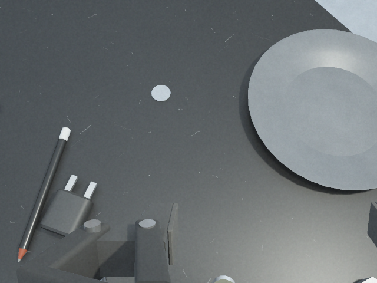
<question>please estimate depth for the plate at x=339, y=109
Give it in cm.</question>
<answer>Roughly 48 centimeters</answer>
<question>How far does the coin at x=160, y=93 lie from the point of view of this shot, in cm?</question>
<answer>Roughly 48 centimeters</answer>
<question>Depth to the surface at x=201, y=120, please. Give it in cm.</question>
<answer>Roughly 47 centimeters</answer>
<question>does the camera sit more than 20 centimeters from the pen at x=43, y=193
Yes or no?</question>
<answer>Yes</answer>
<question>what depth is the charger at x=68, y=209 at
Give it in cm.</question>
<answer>Roughly 41 centimeters</answer>
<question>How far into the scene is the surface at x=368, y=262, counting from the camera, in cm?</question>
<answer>Roughly 41 centimeters</answer>
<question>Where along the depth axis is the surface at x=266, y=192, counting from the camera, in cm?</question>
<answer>Roughly 44 centimeters</answer>
